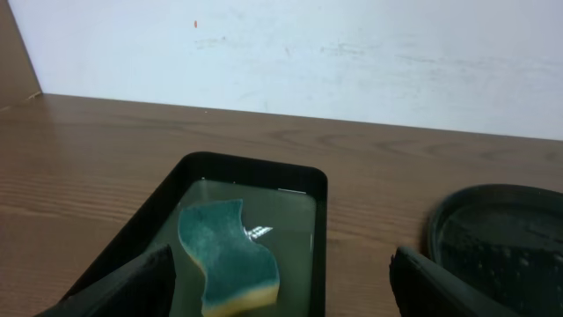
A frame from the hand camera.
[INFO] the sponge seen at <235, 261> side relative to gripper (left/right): Left.
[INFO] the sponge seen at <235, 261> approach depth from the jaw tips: 0.114 m.
